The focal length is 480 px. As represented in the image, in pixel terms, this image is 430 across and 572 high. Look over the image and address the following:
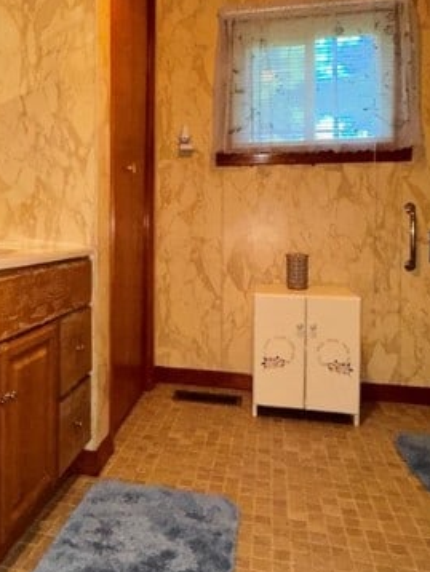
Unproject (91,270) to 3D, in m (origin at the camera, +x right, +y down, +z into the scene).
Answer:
(-0.50, -0.07, 1.87)

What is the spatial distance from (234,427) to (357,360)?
2.26ft

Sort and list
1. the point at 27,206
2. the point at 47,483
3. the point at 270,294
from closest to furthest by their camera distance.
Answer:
1. the point at 47,483
2. the point at 27,206
3. the point at 270,294

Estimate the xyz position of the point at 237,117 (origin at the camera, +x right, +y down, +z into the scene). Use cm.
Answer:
(12, -101, 279)

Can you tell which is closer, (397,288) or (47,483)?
(47,483)

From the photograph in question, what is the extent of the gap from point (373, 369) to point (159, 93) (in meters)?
2.06

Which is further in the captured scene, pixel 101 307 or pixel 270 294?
pixel 270 294

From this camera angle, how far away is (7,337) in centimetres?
124

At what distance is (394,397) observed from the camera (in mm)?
2965

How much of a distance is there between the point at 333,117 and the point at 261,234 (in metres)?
0.77

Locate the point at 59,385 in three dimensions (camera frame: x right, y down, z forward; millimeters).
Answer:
(-528, 325, 1588)

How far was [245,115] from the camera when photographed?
2.80 m

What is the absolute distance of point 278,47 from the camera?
274 cm

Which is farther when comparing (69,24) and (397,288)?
(397,288)

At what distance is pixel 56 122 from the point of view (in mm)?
1788

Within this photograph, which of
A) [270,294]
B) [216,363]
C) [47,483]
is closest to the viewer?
[47,483]

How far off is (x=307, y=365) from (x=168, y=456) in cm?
85

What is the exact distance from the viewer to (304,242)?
2901 mm

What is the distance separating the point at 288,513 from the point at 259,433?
2.14ft

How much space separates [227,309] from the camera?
2.96m

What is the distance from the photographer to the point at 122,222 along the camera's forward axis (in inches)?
88.2

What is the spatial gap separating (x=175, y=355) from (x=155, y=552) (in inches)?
63.0

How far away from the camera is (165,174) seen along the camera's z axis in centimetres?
291
